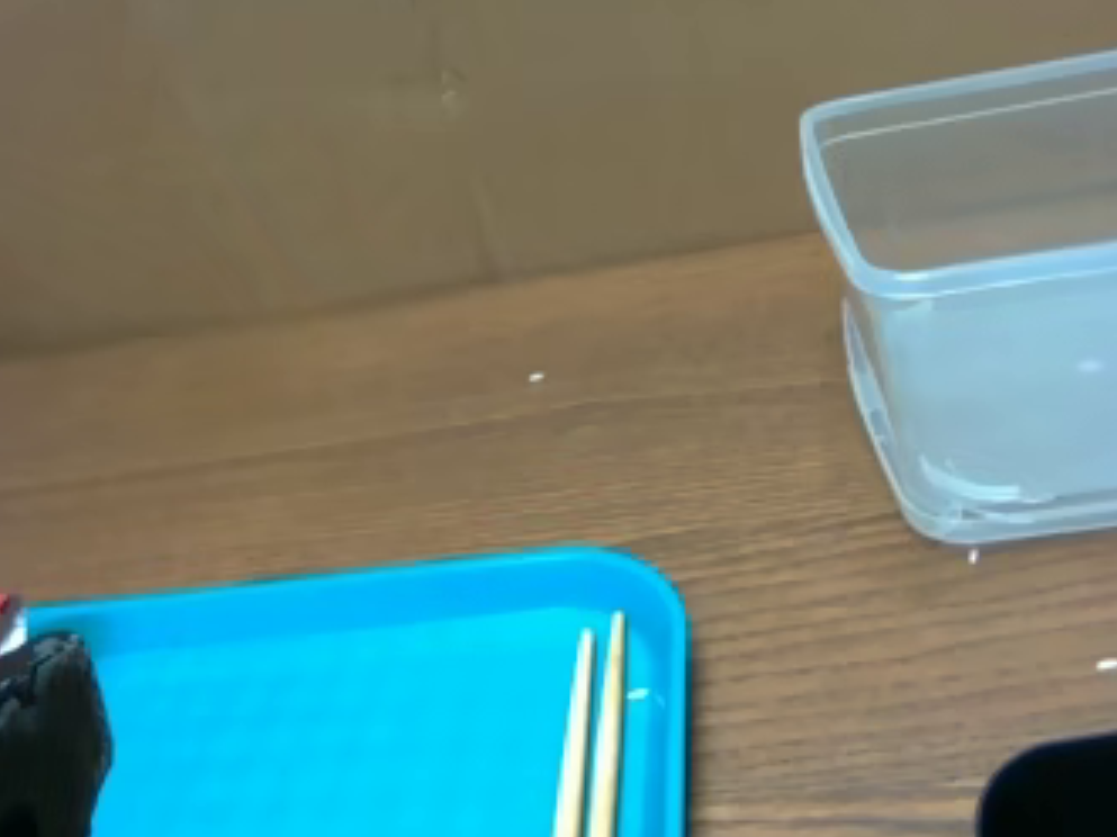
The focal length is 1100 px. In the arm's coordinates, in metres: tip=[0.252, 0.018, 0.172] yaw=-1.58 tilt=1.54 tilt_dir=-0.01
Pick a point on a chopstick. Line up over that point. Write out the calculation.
Chopstick: pixel (598, 808)
Going straight down, the gripper lands: below the image
Error right in the image ≈ -0.043 m
Error up in the image ≈ 0.136 m
Image right, in the arm's axes = (cos(yaw), sin(yaw)) = (cos(-1.58), sin(-1.58)) = (-0.009, -1.000)
Image up, in the arm's axes = (-sin(yaw), cos(yaw)) = (1.000, -0.009)
Move = error right × image right + error up × image up = -0.043 × (-0.009, -1.000) + 0.136 × (1.000, -0.009) = (0.136, 0.042) m
Goal = tip + move = (0.252, 0.018) + (0.136, 0.042) = (0.388, 0.060) m
Distance to move = √(0.136² + 0.042²) = 0.142 m
Already lined up (within 0.02 m)? 0.142 ≥ 0.02, so no
